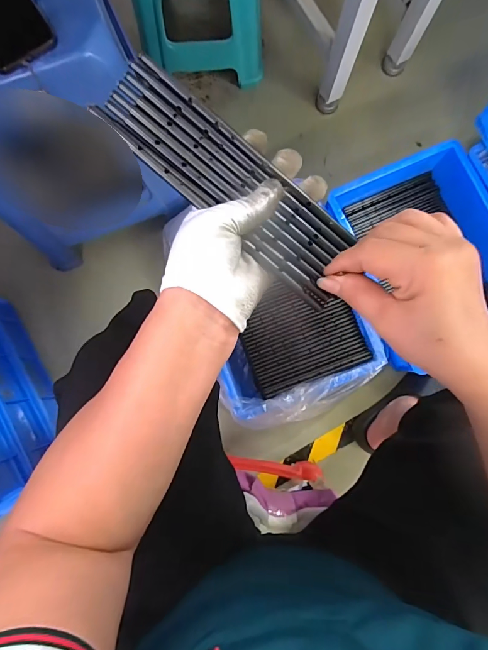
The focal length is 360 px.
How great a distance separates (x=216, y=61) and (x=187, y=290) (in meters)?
0.792

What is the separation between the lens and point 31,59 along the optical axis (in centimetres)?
39.4

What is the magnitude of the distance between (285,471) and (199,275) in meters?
0.562

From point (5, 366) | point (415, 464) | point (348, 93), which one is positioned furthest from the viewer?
point (348, 93)

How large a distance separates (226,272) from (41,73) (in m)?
0.371

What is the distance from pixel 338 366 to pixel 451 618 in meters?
0.404

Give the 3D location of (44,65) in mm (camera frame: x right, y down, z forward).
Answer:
(-226, -293, 402)

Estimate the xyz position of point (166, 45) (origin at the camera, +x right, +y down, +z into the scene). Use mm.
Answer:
(-162, -587, 748)

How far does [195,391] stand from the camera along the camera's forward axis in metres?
0.255

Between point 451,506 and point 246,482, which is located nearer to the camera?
point 451,506

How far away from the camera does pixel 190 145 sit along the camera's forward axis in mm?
264

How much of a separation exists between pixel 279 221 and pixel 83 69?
0.343m

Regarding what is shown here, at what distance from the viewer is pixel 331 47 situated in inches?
28.52

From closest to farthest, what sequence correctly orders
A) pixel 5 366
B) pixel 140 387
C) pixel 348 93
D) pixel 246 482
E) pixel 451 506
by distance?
1. pixel 140 387
2. pixel 451 506
3. pixel 246 482
4. pixel 5 366
5. pixel 348 93

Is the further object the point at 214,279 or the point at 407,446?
the point at 407,446

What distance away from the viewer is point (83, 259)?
2.626ft

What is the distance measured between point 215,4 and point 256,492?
1.077 meters

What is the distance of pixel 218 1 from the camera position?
0.854 m

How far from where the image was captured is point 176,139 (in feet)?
0.862

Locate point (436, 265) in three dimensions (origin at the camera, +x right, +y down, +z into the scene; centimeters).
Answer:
(11.3, -3.5, 21.0)

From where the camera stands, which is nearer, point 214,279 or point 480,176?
point 214,279

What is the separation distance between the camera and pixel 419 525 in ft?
1.255

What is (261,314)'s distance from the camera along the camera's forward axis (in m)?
0.708
